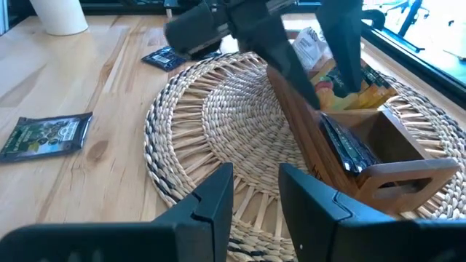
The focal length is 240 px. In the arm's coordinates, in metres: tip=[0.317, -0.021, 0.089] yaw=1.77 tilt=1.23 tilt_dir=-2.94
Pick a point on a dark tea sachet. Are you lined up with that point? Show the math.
Dark tea sachet: at (49, 137)
Spot straight below the gripper: (251, 259)
Error right in the picture ≈ -0.213 m
Error up in the picture ≈ 0.116 m
Picture right, in the arm's axes = (cos(yaw), sin(yaw)) = (cos(1.77), sin(1.77)) = (-0.198, 0.980)
Picture up, in the arm's axes = (-sin(yaw), cos(yaw)) = (-0.980, -0.198)
Move = error right * picture right + error up * picture up = -0.213 * (-0.198, 0.980) + 0.116 * (-0.980, -0.198) = (-0.072, -0.232) m
Target = tip + move = (0.317, -0.021) + (-0.072, -0.232) = (0.245, -0.253) m
Distance to move = sqrt((-0.072)^2 + (-0.232)^2) = 0.243 m
Lined up (within 0.02 m)? 0.243 >= 0.02, so no
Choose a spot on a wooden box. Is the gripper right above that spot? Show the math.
Wooden box: at (397, 184)
Spot straight below the gripper: (251, 259)
Error right in the picture ≈ 0.109 m
Error up in the picture ≈ 0.037 m
Picture right, in the arm's axes = (cos(yaw), sin(yaw)) = (cos(1.77), sin(1.77)) = (-0.198, 0.980)
Picture up, in the arm's axes = (-sin(yaw), cos(yaw)) = (-0.980, -0.198)
Move = error right * picture right + error up * picture up = 0.109 * (-0.198, 0.980) + 0.037 * (-0.980, -0.198) = (-0.058, 0.099) m
Target = tip + move = (0.317, -0.021) + (-0.058, 0.099) = (0.259, 0.078) m
Distance to move = sqrt((-0.058)^2 + 0.099^2) = 0.115 m
Lined up (within 0.02 m)? 0.115 >= 0.02, so no
